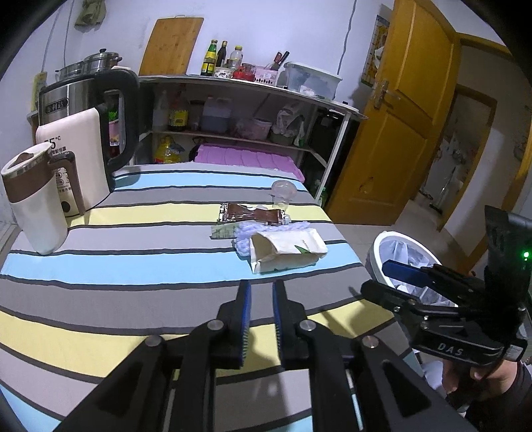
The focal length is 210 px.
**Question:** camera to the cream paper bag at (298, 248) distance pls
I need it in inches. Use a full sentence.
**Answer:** The cream paper bag at (298, 248) sits 8.4 inches from the camera.

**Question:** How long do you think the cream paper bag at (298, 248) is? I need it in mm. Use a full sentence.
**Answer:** The length of the cream paper bag at (298, 248) is about 92 millimeters.

